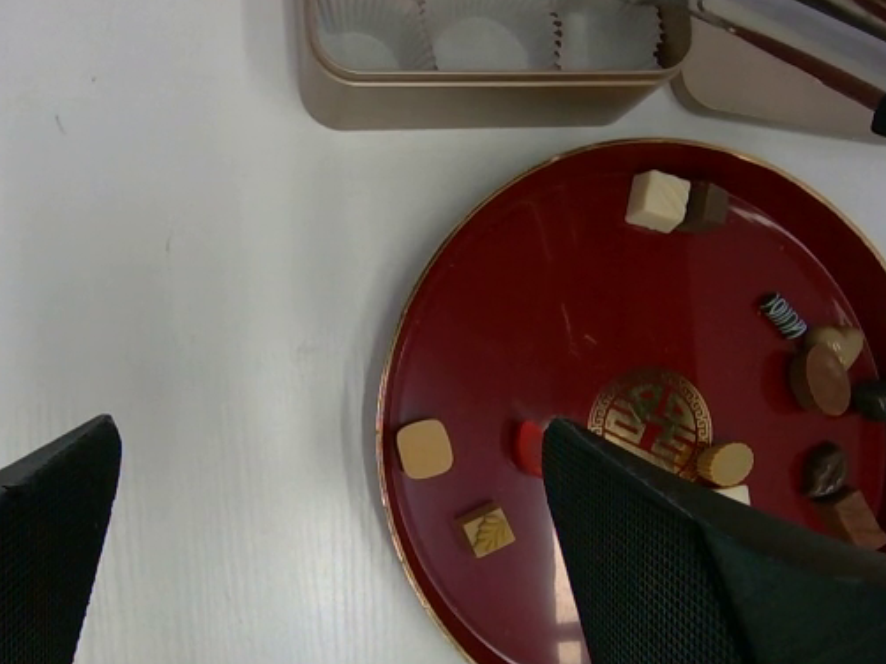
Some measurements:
Prompt: Can you tell me which way the gripper should slide sideways to avoid the plate at x=556, y=316?
Response: left

Prompt: Toward the tan square in the image: is the plate at x=556, y=316 moved up or down?
Response: down

Prompt: is the gripper left of the tan square? Write 1 for yes and 0 for no.
Response: 1

